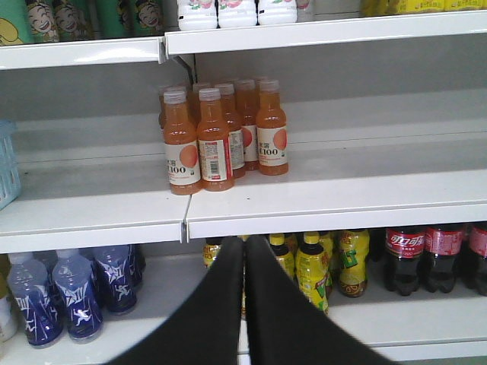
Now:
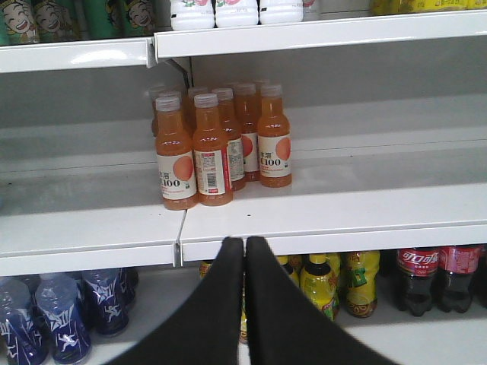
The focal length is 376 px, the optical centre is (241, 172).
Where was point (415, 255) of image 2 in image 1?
[402, 238]
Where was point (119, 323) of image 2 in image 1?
[129, 302]
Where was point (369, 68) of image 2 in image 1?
[360, 65]
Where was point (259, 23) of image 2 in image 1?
[257, 24]
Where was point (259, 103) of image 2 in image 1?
[258, 97]
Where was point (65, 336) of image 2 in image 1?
[79, 311]
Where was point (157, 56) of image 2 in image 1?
[168, 53]
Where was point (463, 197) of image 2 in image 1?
[444, 182]
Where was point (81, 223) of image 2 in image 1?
[96, 206]
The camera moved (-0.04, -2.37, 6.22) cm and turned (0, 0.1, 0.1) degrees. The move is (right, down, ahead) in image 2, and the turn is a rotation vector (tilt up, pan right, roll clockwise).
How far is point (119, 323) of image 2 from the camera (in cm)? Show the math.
Match in image 1: (129, 302)
Lens distortion: small
Corrected for the turn = (129, 302) rotated by (0, -0.1, -0.1) degrees = (129, 302)
Disparity in y = 302 - 323 = -21 px
Pixels from centre = 302 - 172 = 130 px
Depth = (focal length × move down - pixels from centre × move ahead) / disparity = (376 × (-2.37) - 130 × 6.22) / (-21) = (-891.12 - 808.6) / (-21) = -1699.72 / (-21) = 80.9 cm
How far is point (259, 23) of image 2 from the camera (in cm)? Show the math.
Match in image 1: (257, 24)
Lens distortion: small
Corrected for the turn = (257, 24) rotated by (0, -0.1, -0.1) degrees = (256, 24)
Disparity in x = 256 - 259 = -3 px, too small to triangulate
Depth ≈ 56.5 cm
